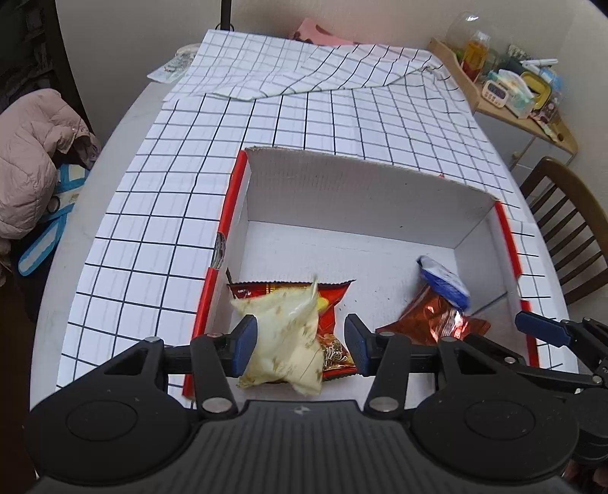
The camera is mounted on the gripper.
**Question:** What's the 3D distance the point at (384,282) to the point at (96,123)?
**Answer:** I'd say 121 centimetres.

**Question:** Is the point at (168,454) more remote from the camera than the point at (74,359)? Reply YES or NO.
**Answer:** NO

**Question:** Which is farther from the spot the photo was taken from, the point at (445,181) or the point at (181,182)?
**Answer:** Probably the point at (181,182).

